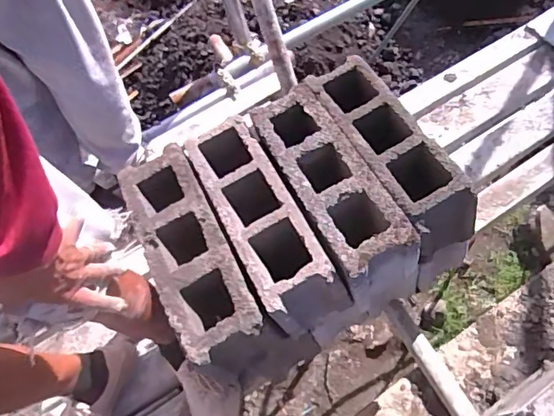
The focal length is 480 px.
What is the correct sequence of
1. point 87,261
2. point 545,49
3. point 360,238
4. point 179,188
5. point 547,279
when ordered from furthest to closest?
point 545,49, point 547,279, point 179,188, point 360,238, point 87,261

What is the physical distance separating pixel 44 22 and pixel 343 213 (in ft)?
2.113

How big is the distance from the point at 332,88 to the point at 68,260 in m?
0.617

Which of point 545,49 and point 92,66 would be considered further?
point 545,49

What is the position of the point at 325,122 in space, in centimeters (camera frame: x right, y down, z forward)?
(9.8, -16.9, 94.7)

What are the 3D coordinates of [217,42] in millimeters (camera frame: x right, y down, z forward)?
(-215, -617, 1833)

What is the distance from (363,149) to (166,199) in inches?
15.22

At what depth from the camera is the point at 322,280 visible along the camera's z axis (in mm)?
796

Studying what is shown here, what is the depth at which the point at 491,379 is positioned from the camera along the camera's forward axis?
1.134m

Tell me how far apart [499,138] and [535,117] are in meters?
0.129

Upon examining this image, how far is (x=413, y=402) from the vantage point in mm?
1135

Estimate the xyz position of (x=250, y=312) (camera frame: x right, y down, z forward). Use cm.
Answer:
(-3.9, 16.6, 78.8)

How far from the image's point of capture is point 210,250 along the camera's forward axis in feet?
2.814

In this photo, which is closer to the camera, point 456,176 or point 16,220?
point 16,220

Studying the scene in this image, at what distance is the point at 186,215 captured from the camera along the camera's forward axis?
0.904 m

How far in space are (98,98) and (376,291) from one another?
74.9 cm

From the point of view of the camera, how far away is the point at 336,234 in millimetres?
818

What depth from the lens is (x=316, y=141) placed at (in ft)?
3.051

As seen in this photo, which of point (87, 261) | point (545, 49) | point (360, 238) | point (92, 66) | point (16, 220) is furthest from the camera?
point (545, 49)

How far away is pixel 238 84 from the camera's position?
1654mm

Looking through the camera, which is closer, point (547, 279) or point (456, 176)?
point (456, 176)

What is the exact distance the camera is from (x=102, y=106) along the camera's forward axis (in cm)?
116.7

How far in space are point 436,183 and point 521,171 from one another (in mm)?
609
